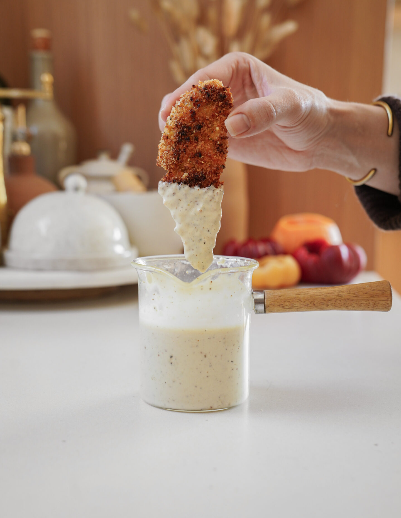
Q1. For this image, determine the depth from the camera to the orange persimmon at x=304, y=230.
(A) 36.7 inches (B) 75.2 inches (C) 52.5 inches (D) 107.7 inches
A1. A

